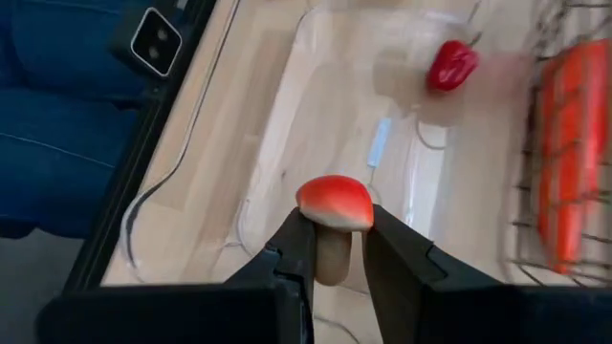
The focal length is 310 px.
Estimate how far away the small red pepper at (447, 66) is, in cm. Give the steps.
True size ~ 2.5 cm
Endpoints: (434, 60), (467, 76)
Size in pixels = sqrt((467 - 434)**2 + (76 - 60)**2) = 37 px
Depth = focal length * true size / size in pixels = 310 * 2.5 / 37 = 20.9 cm
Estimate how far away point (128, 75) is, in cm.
47.1
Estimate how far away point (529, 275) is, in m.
0.20
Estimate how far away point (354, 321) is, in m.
0.21
